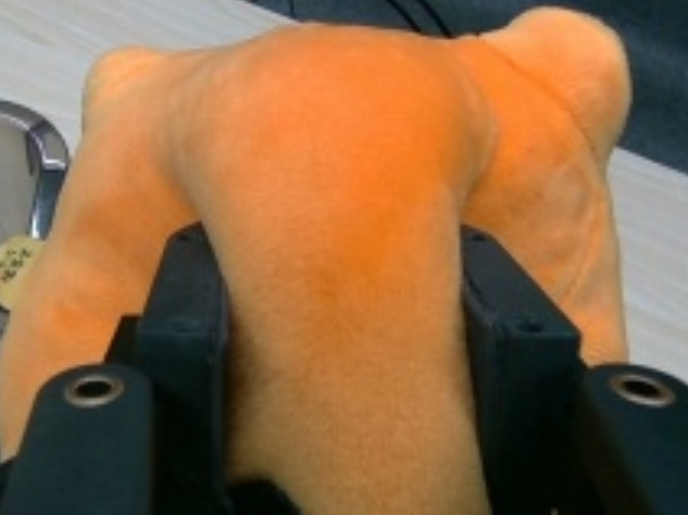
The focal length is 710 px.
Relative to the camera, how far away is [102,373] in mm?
69

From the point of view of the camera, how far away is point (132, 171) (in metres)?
0.10

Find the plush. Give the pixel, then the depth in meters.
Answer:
(340, 213), 0.080 meters

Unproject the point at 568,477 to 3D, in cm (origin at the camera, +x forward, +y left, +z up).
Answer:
(7.6, -2.2, -2.2)

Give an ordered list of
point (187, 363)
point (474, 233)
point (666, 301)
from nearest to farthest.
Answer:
1. point (187, 363)
2. point (474, 233)
3. point (666, 301)

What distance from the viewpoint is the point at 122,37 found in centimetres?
47.0

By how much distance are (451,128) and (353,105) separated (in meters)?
0.01

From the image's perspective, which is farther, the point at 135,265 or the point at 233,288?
the point at 135,265

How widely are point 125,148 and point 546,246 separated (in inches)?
2.62

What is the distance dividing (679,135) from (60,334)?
158.3cm

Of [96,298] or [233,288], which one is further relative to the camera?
[96,298]

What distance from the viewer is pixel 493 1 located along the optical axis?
5.466 ft

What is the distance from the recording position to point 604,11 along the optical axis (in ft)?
5.61

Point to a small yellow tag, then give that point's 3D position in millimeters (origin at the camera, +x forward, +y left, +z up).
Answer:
[4, 272], at (177, 89, -4)

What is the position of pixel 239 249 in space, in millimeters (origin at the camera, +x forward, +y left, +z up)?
(81, 12, 1)

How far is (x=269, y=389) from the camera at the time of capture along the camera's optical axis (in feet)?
0.26

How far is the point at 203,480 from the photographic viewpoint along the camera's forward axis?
0.07 m

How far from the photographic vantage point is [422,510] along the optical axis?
0.243 feet

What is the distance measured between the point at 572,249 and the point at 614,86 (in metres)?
0.04
